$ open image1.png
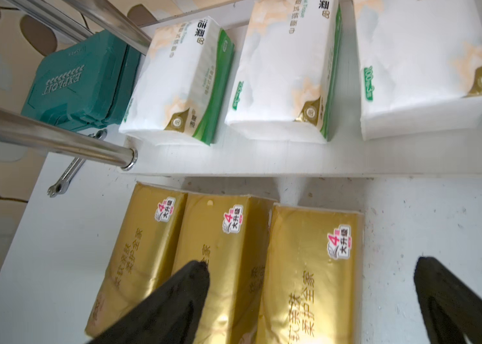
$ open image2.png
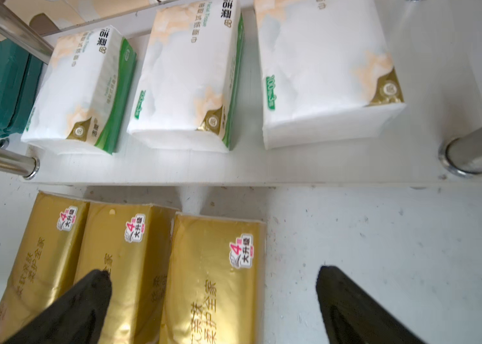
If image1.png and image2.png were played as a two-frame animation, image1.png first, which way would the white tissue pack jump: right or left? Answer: left
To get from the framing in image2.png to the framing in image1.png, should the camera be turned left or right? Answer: left
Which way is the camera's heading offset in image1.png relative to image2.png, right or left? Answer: left
